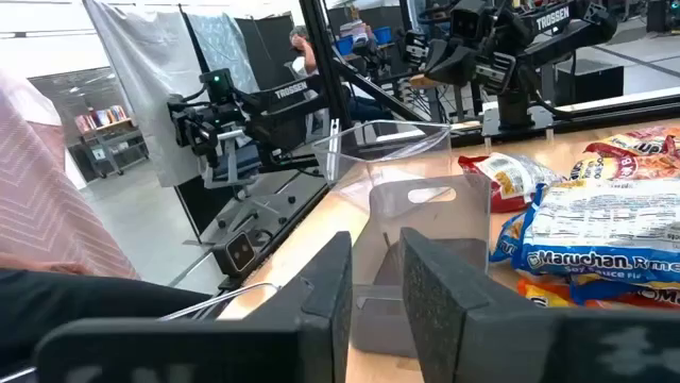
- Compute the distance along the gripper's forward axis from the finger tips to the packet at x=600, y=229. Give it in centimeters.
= 13.8
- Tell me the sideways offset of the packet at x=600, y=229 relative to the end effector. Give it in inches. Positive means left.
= -7.4
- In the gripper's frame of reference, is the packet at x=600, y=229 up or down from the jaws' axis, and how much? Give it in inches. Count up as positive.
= -2.4
